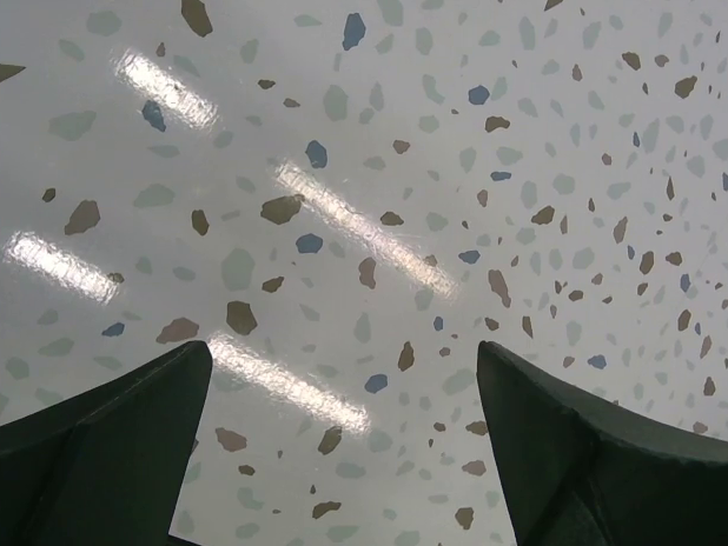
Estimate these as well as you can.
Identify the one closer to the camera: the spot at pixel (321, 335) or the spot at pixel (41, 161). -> The spot at pixel (41, 161)
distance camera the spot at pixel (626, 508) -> 2.6 inches
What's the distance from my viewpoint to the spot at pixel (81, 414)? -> 3.4 inches
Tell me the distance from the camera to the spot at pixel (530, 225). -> 12.5 inches
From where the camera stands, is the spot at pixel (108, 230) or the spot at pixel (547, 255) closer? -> The spot at pixel (108, 230)
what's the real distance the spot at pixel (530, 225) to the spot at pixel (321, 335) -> 6.5 inches
